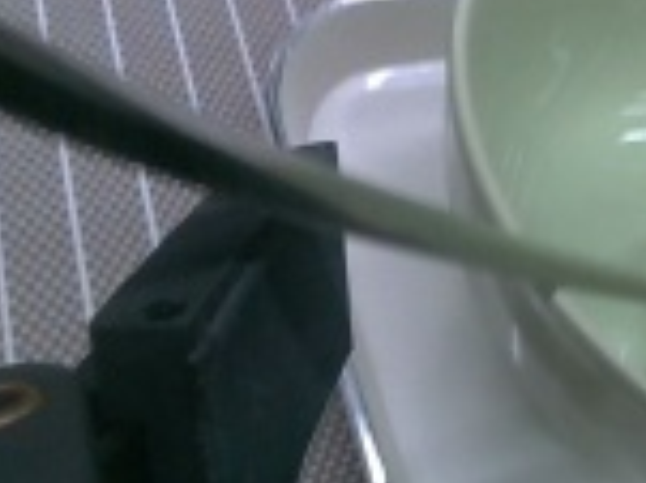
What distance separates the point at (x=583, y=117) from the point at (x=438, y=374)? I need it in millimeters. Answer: 59 mm
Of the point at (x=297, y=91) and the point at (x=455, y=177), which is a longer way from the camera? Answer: the point at (x=297, y=91)
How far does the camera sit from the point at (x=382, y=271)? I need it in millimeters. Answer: 185 mm
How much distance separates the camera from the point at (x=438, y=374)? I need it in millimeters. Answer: 176 mm
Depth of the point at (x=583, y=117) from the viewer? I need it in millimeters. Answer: 184 mm
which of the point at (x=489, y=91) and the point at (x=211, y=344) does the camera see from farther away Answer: the point at (x=489, y=91)
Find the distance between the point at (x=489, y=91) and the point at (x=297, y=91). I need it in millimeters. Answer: 55 mm
